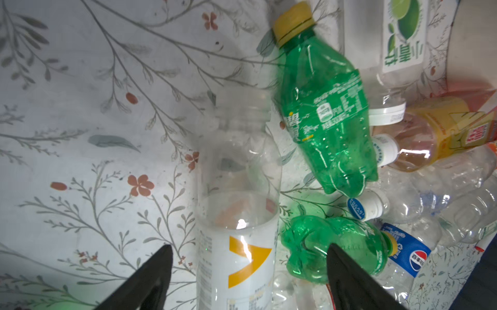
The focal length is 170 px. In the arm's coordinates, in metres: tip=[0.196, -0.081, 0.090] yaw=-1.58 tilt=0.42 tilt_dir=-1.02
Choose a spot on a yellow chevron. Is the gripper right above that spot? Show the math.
Yellow chevron: at (260, 256)
Spot straight below the gripper: (235, 229)
Offset right in the image ≈ 0.016 m
Offset up in the image ≈ -0.023 m
Image right, in the arm's axes = (cos(yaw), sin(yaw)) = (cos(-1.58), sin(-1.58)) = (-0.009, -1.000)
Image up, in the arm's axes = (-sin(yaw), cos(yaw)) = (1.000, -0.009)
Move = offset right * image right + offset up * image up = 0.016 * (-0.009, -1.000) + (-0.023) * (1.000, -0.009) = (-0.023, -0.016) m
Target = tip + move = (0.196, -0.081) + (-0.023, -0.016) = (0.173, -0.097) m
Length of the move = sqrt((-0.023)^2 + (-0.016)^2) = 0.028 m
Lined up (within 0.02 m)? 0.028 >= 0.02, so no
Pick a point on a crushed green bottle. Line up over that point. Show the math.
Crushed green bottle: at (309, 241)
Spot straight below the gripper: (235, 229)
Offset right in the image ≈ 0.078 m
Offset up in the image ≈ -0.044 m
Image right, in the arm's axes = (cos(yaw), sin(yaw)) = (cos(-1.58), sin(-1.58)) = (-0.009, -1.000)
Image up, in the arm's axes = (-sin(yaw), cos(yaw)) = (1.000, -0.009)
Move = offset right * image right + offset up * image up = 0.078 * (-0.009, -1.000) + (-0.044) * (1.000, -0.009) = (-0.045, -0.078) m
Target = tip + move = (0.196, -0.081) + (-0.045, -0.078) = (0.151, -0.159) m
Length of the move = sqrt((-0.045)^2 + (-0.078)^2) = 0.090 m
Lined up before the move (within 0.02 m)? 0.090 >= 0.02, so no
